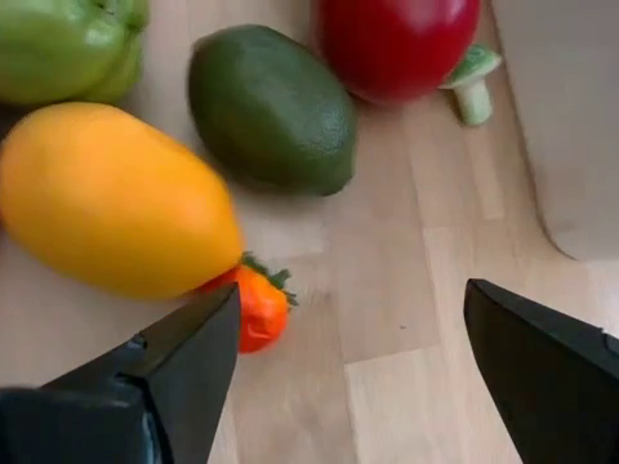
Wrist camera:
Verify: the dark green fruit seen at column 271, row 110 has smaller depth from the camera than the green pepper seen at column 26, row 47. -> No.
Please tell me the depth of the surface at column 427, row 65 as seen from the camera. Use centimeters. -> Approx. 16.2 centimeters.
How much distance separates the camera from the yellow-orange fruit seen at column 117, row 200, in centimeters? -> Approx. 11.8 centimeters.
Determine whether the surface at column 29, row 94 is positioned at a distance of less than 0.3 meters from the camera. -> Yes.
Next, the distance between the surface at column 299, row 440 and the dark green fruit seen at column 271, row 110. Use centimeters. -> Approx. 12.9 centimeters.
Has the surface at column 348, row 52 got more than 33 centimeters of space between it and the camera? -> No.
